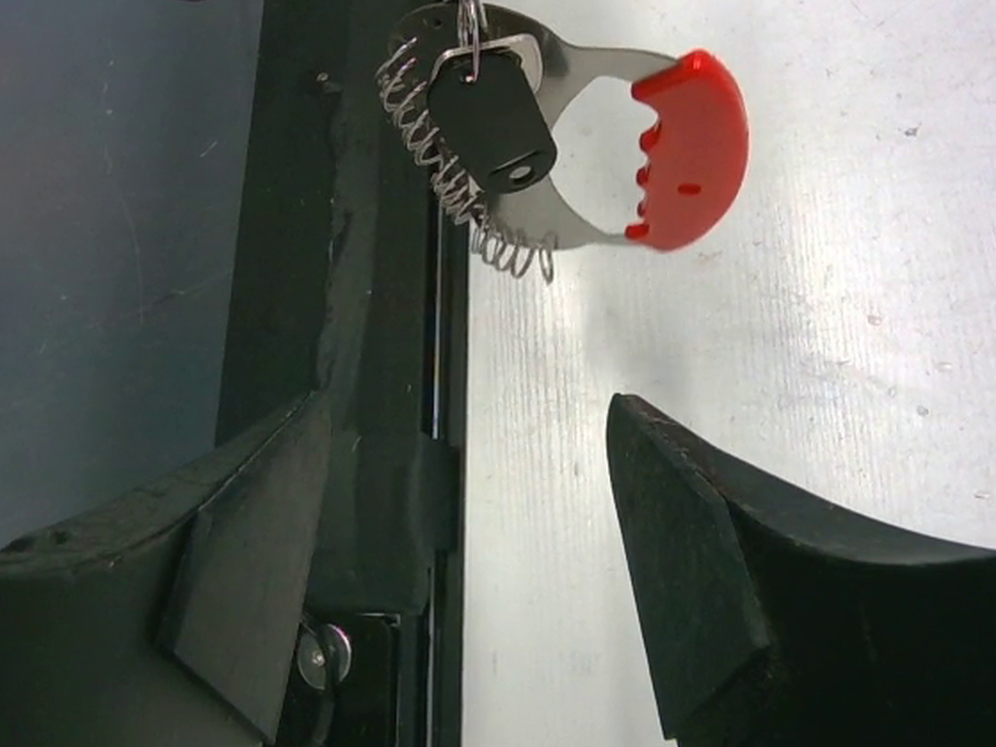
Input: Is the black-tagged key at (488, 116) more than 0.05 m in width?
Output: No.
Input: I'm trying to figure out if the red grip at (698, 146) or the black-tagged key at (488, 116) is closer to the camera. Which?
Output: black-tagged key
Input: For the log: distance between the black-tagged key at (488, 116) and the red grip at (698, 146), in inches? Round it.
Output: 2
